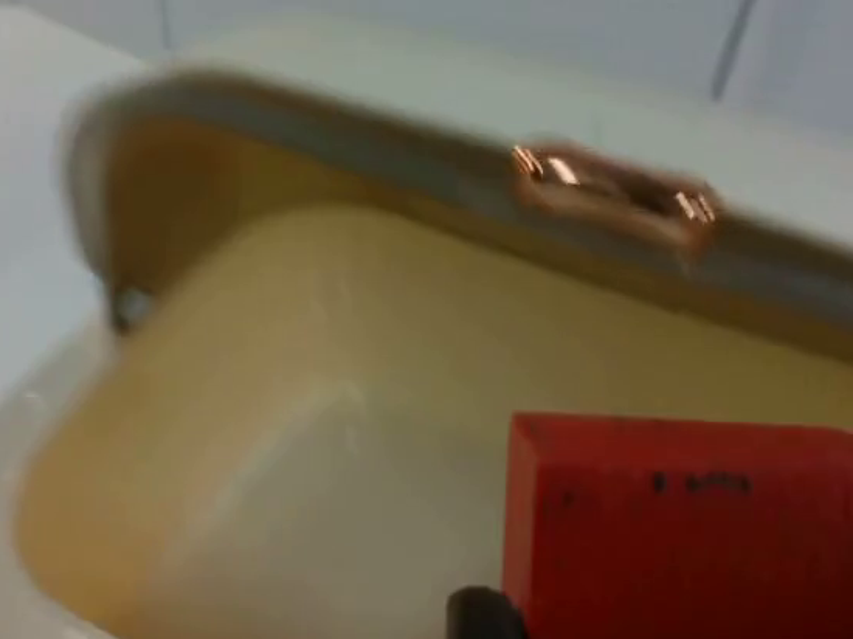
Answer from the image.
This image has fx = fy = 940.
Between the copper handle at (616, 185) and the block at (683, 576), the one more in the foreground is the block.
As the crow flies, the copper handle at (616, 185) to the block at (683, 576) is 14cm.
